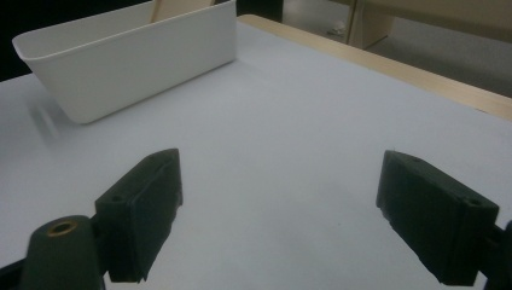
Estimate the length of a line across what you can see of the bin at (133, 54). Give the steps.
Actual size ~ 26.0 cm
Opposite edges: (40, 81), (236, 32)
Apparent size = sqrt((236 - 40)**2 + (81 - 32)**2) = 202 px
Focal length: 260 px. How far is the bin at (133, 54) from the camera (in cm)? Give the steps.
Depth = focal length * actual size / apparent size = 260 * 26.0 / 202 = 33.5 cm
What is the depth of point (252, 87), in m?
0.38
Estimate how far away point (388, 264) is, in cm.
19.5
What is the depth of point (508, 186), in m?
0.23
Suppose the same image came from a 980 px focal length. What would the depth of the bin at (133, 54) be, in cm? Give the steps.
Depth = focal length * actual size / apparent size = 980 * 26.0 / 202 = 126.1 cm
